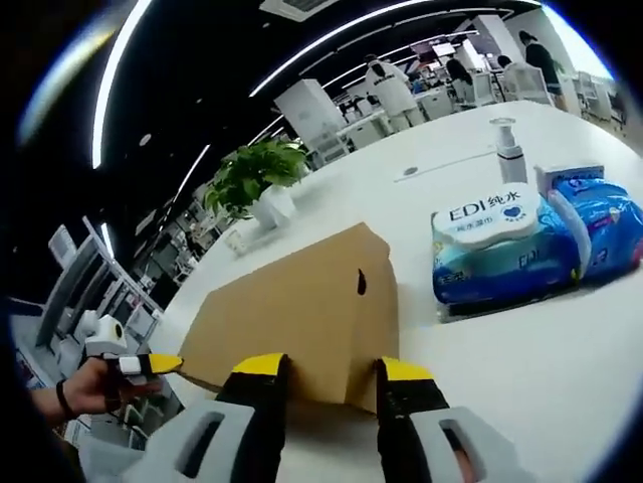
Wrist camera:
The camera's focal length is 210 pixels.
[request] Tell me the distance from the viewpoint to the surface at (382, 103).
[reply] Somewhere near 6.9 feet.
[request] Tell me how far into the scene the surface at (400, 105) sits, measured from the camera.
[reply] About 6.5 feet.
[request] how far is the surface at (263, 94) from the surface at (368, 210) in real life
[reply] My estimate is 17.0 feet.
[request] What's the depth of the surface at (275, 94) in this frame?
[reply] Approximately 13.0 feet.
[request] Compute the depth of the surface at (263, 94) in camera coordinates.
[reply] Looks like 11.9 feet.
[request] Compute the depth of the surface at (368, 210) in camera coordinates.
[reply] Looks like 1.4 feet.
[request] Tell me: the surface at (398, 287) or the surface at (212, 247), which is nearer the camera?
[reply] It looks like the surface at (398, 287) is nearer.
